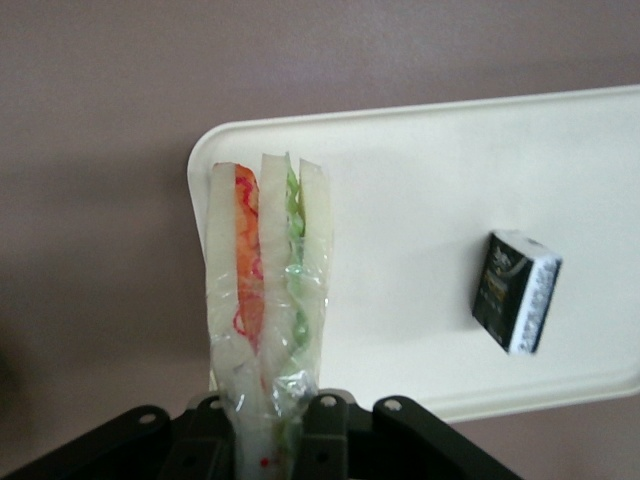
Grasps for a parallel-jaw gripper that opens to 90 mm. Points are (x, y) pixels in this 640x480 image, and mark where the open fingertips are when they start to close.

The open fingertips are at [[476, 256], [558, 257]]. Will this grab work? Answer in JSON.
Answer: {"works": true}

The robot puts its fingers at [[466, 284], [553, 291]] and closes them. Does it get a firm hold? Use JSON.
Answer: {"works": true}

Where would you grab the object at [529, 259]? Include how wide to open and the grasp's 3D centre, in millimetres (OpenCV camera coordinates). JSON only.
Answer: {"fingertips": [[467, 267], [551, 315]], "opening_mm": 85, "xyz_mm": [140, 35, 287]}

